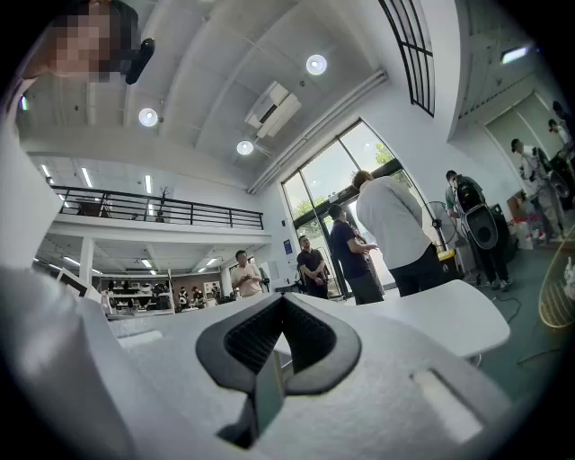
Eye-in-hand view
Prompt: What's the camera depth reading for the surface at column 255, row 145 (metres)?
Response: 4.1

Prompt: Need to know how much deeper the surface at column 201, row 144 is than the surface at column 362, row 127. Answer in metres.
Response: 1.0

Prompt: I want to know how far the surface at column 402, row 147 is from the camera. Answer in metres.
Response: 2.2

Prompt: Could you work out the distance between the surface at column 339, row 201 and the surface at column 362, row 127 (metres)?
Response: 2.3

